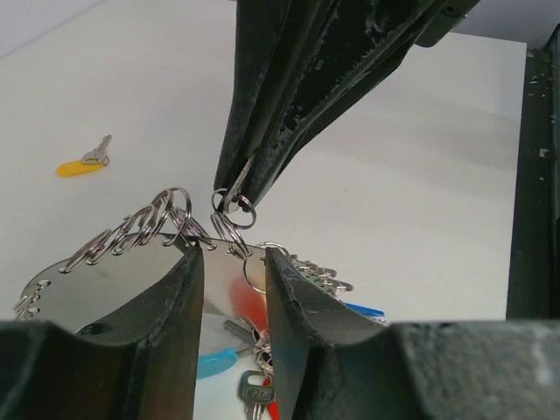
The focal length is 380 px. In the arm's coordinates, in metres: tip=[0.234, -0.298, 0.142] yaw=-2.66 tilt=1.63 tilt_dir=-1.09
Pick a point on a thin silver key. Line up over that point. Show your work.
Thin silver key: pixel (255, 394)
Going straight down, the gripper lands at: (233, 256)
Gap right in the picture ≈ 0.004 m
Gap up in the picture ≈ -0.012 m
Picture right, in the arm's axes = (cos(yaw), sin(yaw)) = (cos(-2.66), sin(-2.66)) = (-0.886, -0.463)
Picture up, in the arm's axes = (-sin(yaw), cos(yaw)) = (0.463, -0.886)
Move = gap right * picture right + gap up * picture up = 0.004 * (-0.886, -0.463) + (-0.012) * (0.463, -0.886) = (-0.009, 0.009) m
Goal = tip + move = (0.234, -0.298) + (-0.009, 0.009) = (0.225, -0.289) m
Length of the move = sqrt((-0.009)^2 + 0.009^2) = 0.013 m
Lined up before moving (within 0.02 m)? 0.013 < 0.02, so yes
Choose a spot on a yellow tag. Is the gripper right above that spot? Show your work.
Yellow tag: pixel (73, 168)
Going straight down, the gripper lands at: (233, 256)
Gap right in the picture ≈ -0.177 m
Gap up in the picture ≈ 0.209 m
Picture right, in the arm's axes = (cos(yaw), sin(yaw)) = (cos(-2.66), sin(-2.66)) = (-0.886, -0.463)
Picture up, in the arm's axes = (-sin(yaw), cos(yaw)) = (0.463, -0.886)
Move = gap right * picture right + gap up * picture up = -0.177 * (-0.886, -0.463) + 0.209 * (0.463, -0.886) = (0.254, -0.103) m
Goal = tip + move = (0.234, -0.298) + (0.254, -0.103) = (0.488, -0.401) m
Length of the move = sqrt(0.254^2 + (-0.103)^2) = 0.274 m
Lined up (within 0.02 m)? 0.274 >= 0.02, so no
